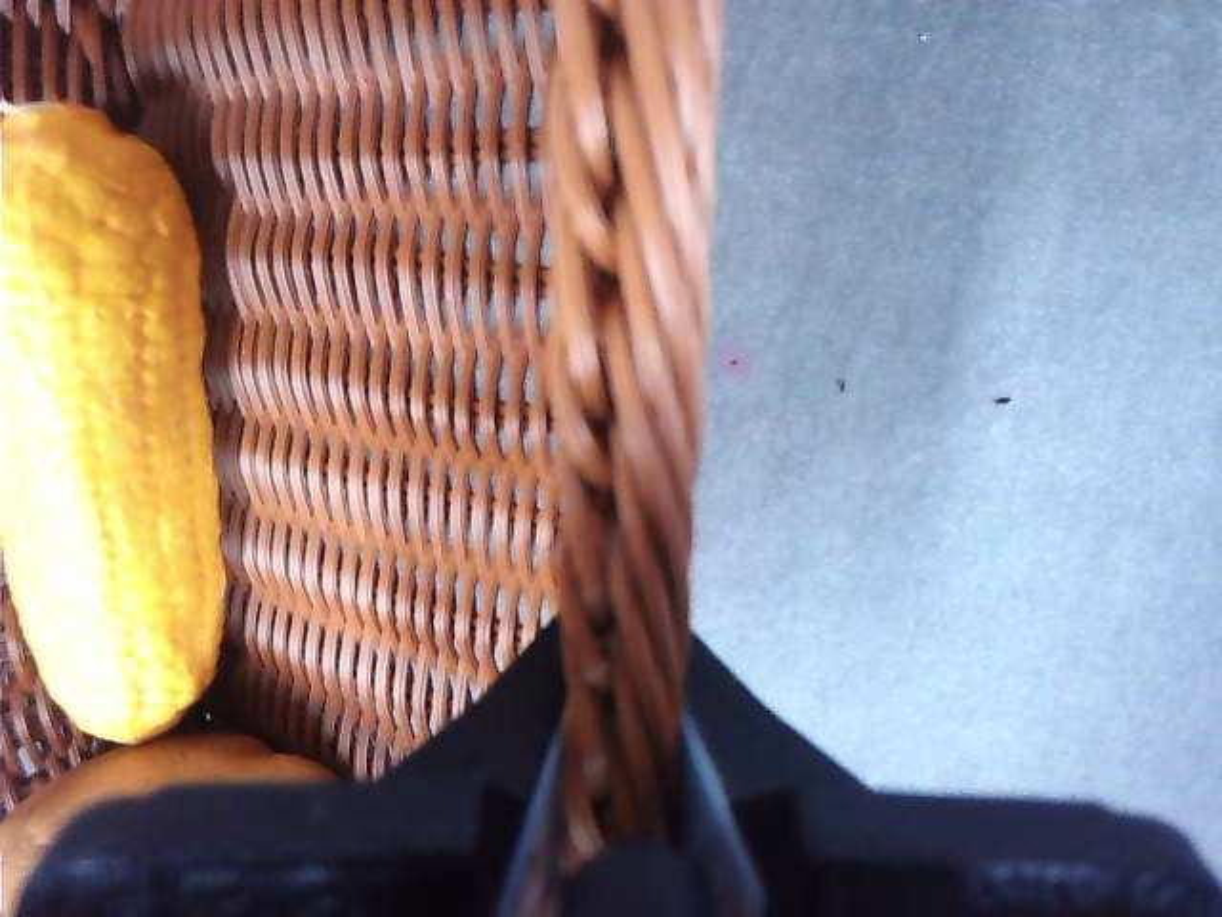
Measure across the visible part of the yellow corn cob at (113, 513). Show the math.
Actual size ≈ 13.8 cm
Edges: (113, 127), (113, 742)
Size in the image = 742 - 127 = 615 px
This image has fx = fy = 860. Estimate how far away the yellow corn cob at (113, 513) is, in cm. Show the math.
Distance = focal length · actual size / size in the image = 860 · 13.8 / 615 = 19.3 cm
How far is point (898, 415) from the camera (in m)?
0.30
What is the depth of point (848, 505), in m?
0.31
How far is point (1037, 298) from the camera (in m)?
0.29
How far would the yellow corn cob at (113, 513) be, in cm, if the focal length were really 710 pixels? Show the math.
Distance = focal length · actual size / size in the image = 710 · 13.8 / 615 = 15.9 cm
